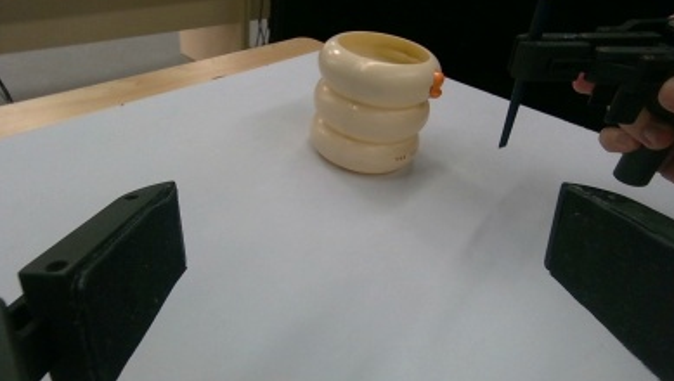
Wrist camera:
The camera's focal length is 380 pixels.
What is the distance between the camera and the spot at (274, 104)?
That's 16.1 inches.
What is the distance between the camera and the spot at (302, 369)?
That's 7.5 inches.
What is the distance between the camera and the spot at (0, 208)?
That's 9.3 inches.
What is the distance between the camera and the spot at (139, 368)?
That's 7.0 inches.
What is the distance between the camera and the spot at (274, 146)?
That's 13.6 inches.
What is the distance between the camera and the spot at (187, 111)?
That's 14.6 inches.
